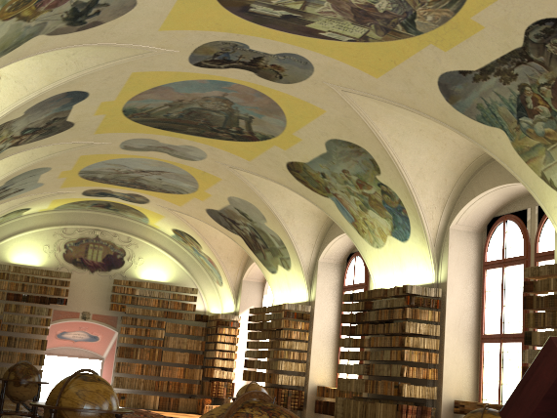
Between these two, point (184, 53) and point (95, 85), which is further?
point (95, 85)

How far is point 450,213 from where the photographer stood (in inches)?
784

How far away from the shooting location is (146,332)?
112ft

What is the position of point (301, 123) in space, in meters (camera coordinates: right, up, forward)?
(0.53, 1.95, 19.65)

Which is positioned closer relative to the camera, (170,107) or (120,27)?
(120,27)

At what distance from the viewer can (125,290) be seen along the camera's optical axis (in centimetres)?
3411

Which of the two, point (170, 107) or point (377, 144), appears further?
point (170, 107)

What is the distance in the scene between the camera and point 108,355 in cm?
3587

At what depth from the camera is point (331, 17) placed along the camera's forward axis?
566 inches

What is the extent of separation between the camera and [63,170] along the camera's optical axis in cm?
2636

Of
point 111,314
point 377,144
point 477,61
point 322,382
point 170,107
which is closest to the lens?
point 477,61

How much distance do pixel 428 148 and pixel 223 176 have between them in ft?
27.8

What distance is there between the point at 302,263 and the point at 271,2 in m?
14.1

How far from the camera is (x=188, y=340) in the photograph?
34713 millimetres

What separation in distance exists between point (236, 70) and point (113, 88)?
107 inches

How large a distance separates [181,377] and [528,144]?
2218 centimetres

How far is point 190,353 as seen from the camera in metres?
35.5

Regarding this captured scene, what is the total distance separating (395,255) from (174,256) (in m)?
16.0

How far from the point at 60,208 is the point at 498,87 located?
2333cm

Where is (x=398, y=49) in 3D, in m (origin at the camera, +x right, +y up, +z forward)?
(2.09, 2.78, 14.93)

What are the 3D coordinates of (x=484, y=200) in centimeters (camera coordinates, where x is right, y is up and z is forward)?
(456, 19, 1915)

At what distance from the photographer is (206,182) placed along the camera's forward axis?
26816 millimetres

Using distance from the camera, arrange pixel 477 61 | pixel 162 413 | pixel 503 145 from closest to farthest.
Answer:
pixel 477 61
pixel 503 145
pixel 162 413
